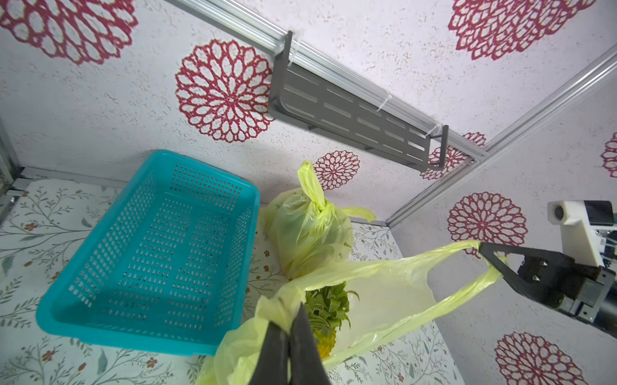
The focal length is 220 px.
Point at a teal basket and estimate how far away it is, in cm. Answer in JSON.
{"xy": [148, 289], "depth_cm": 41.3}
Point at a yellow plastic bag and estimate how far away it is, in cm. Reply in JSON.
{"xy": [307, 226], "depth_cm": 43.2}
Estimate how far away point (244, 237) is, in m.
0.494
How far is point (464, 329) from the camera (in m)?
0.730
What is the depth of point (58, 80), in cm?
35.3
